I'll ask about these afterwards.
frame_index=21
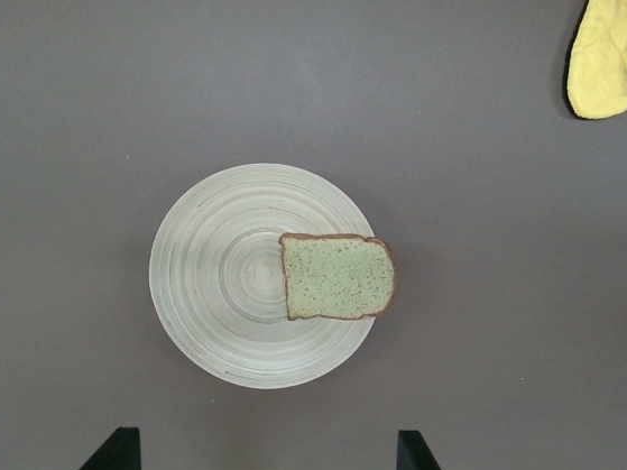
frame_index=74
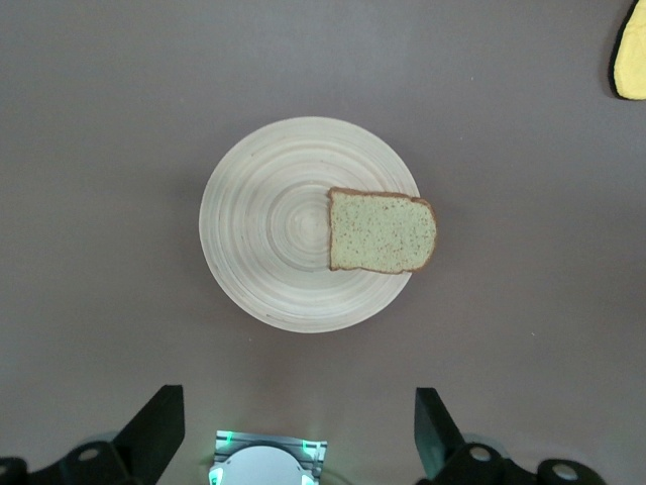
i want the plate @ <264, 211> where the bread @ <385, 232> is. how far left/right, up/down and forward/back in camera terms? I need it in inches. 6.4 inches right; 1.1 inches down; 0.8 inches back
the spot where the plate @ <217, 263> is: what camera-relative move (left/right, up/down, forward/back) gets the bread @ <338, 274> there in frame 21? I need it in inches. 6.2 inches left; 0.6 inches up; 1.2 inches forward
